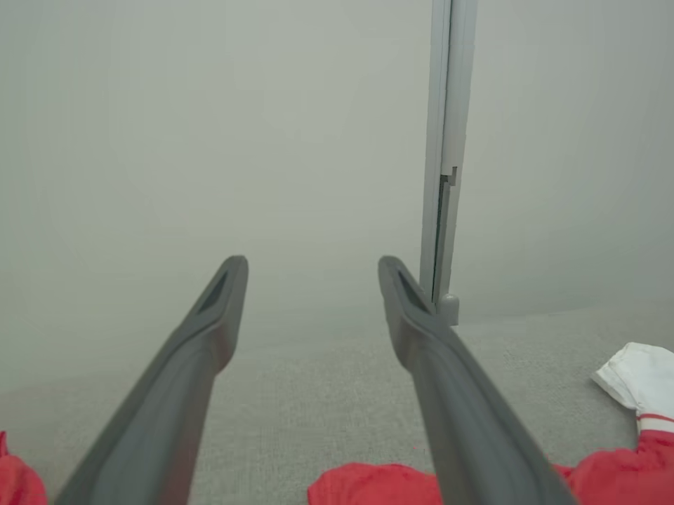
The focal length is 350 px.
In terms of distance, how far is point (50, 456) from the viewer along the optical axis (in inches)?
10.79

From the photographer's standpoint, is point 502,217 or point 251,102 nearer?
point 251,102

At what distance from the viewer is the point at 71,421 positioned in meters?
0.313

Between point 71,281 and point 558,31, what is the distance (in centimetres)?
93.9

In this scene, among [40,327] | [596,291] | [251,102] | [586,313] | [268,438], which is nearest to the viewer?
[268,438]

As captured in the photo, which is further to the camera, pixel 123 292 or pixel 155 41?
pixel 123 292

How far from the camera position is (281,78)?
519 millimetres

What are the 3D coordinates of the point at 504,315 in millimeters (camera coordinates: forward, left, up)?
(761, -365, -137)

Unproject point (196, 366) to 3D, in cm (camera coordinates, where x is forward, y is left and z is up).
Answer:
(7.0, 2.9, -2.4)

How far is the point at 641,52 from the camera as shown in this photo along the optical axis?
57.2 cm

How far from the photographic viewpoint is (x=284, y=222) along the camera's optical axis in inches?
24.03

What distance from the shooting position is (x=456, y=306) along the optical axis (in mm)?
733

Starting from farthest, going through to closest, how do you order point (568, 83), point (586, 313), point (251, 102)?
1. point (568, 83)
2. point (251, 102)
3. point (586, 313)

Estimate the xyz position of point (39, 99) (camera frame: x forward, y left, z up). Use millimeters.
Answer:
(480, 450, 232)

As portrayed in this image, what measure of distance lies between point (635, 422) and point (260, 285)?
0.542m

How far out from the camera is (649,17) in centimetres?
55.1

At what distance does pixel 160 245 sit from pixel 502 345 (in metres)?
0.548

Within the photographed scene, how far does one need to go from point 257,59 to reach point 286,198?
22.0 cm

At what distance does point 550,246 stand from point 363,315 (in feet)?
1.323

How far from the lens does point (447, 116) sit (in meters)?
0.584

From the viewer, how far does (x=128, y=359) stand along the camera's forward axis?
0.669m

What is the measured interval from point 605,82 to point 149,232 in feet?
2.741

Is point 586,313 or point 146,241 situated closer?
point 586,313
